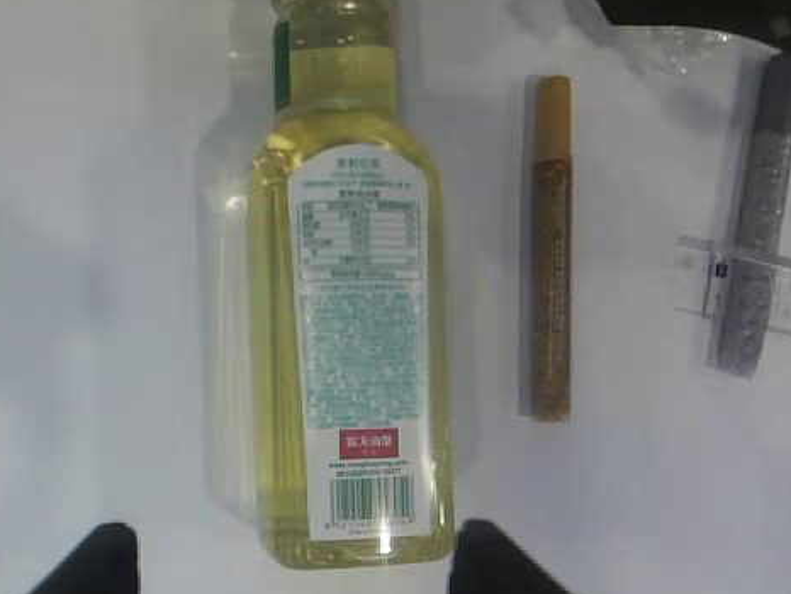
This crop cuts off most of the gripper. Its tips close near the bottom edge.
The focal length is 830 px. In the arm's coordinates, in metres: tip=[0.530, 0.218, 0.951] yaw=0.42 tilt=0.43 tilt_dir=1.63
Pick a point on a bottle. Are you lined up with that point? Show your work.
Bottle: pixel (352, 302)
Spot straight below the gripper: (207, 462)
Offset right in the image ≈ 0.038 m
Offset up in the image ≈ 0.053 m
Image right, in the arm's axes = (cos(yaw), sin(yaw)) = (cos(0.42), sin(0.42)) = (0.913, 0.408)
Image up, in the arm's axes = (-sin(yaw), cos(yaw)) = (-0.408, 0.913)
Move = offset right · image right + offset up · image up = 0.038 · (0.913, 0.408) + 0.053 · (-0.408, 0.913) = (0.013, 0.064) m
Target = tip + move = (0.530, 0.218) + (0.013, 0.064) = (0.543, 0.282) m
Length of the move = √(0.013² + 0.064²) = 0.065 m
Lined up (within 0.02 m)? 0.065 ≥ 0.02, so no
